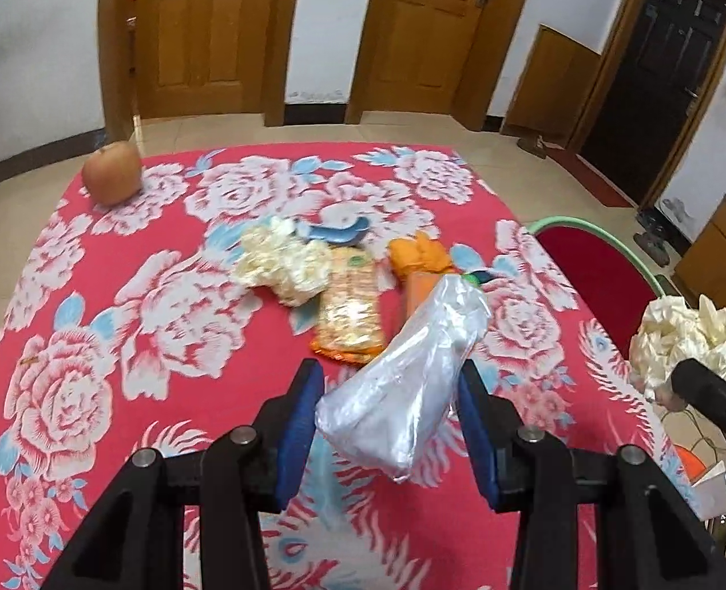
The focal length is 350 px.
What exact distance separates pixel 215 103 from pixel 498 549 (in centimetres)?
214.9

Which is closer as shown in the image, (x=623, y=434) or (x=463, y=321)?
(x=463, y=321)

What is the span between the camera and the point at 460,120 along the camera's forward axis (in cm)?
217.9

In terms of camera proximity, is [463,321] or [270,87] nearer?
[463,321]

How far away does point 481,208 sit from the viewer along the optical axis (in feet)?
1.284

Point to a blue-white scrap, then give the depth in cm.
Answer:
(340,231), 30.0 cm

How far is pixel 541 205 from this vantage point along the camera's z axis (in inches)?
62.16

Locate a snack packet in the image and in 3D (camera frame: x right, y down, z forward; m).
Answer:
(346, 319), at (-0.011, 0.016, 0.230)

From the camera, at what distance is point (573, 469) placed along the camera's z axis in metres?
0.060

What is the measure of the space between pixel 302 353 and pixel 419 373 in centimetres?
13.7

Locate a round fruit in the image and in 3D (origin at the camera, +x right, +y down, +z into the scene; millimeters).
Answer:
(112, 174), at (-251, -114, 269)

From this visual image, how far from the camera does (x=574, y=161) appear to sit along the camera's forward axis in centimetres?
220.7

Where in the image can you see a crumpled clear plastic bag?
(412, 384)

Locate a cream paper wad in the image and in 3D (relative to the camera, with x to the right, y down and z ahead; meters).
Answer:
[281, 264], at (-0.054, -0.020, 0.231)

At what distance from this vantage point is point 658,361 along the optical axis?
4.63 inches

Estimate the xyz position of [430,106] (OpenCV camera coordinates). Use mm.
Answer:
(447, -1300, 2148)

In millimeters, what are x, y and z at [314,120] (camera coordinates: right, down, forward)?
(-278, -946, 1747)

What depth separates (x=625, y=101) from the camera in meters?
1.824

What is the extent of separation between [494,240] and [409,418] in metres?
0.294

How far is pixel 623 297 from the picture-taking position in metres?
0.424

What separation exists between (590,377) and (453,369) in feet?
0.709

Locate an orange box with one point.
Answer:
[419,290]
